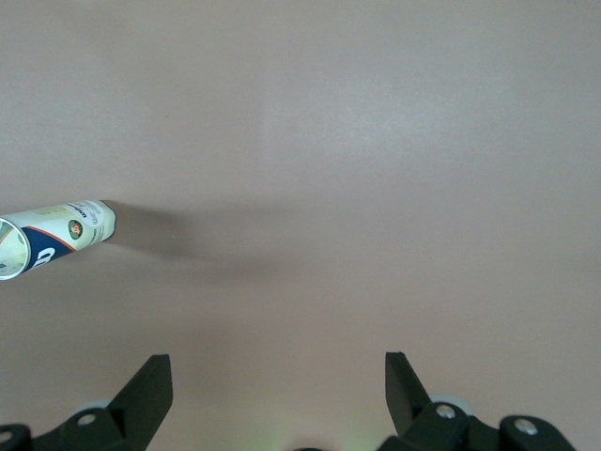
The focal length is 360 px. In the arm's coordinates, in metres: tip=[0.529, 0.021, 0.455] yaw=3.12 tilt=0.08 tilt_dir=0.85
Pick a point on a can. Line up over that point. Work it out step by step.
Can: pixel (36, 237)
Spot straight below the gripper: (307, 214)
Error right in the image ≈ -0.323 m
Error up in the image ≈ 0.002 m
Image right, in the arm's axes = (cos(yaw), sin(yaw)) = (cos(3.12), sin(3.12)) = (-1.000, 0.022)
Image up, in the arm's axes = (-sin(yaw), cos(yaw)) = (-0.022, -1.000)
Move = error right × image right + error up × image up = -0.323 × (-1.000, 0.022) + 0.002 × (-0.022, -1.000) = (0.323, -0.009) m
New position = tip + move = (0.529, 0.021) + (0.323, -0.009) = (0.852, 0.012) m
Length of the move = √(0.323² + (-0.009)²) = 0.323 m
Lined up already (within 0.02 m)? 0.323 ≥ 0.02, so no
